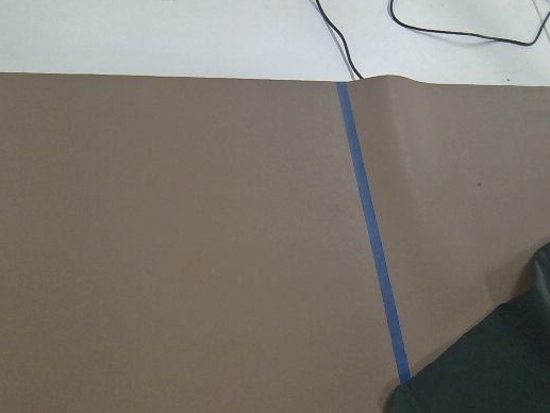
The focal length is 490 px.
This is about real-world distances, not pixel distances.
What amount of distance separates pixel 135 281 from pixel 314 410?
0.163 metres

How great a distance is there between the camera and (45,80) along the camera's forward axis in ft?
1.374

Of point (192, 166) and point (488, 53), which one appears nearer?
point (192, 166)

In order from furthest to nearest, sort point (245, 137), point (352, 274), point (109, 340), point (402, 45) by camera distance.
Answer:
point (402, 45) > point (245, 137) > point (352, 274) > point (109, 340)

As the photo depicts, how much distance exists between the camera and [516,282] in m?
0.443

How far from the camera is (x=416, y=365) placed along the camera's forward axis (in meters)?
0.389

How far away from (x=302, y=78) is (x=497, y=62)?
297 millimetres

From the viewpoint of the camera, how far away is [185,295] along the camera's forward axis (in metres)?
0.371

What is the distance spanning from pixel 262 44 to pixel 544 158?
34.7 cm

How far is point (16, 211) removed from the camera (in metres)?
0.370

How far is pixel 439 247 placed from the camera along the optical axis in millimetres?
438

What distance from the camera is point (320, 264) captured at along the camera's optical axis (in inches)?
15.98

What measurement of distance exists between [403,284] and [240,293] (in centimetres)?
13.9

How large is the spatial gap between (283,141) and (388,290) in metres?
0.159

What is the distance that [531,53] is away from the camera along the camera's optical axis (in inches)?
28.76

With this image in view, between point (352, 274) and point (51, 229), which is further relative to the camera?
point (352, 274)

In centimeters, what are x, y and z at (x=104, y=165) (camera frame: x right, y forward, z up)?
(-13.7, 40.0, 3.3)

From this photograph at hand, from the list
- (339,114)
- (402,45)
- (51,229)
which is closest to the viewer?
(51,229)

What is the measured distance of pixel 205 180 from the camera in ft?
1.358

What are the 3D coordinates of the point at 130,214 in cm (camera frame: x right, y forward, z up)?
(-11.4, 38.8, -0.6)

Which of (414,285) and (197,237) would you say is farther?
(414,285)

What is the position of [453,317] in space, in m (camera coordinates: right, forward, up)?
(0.150, 0.414, -0.094)

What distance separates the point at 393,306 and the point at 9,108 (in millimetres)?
352
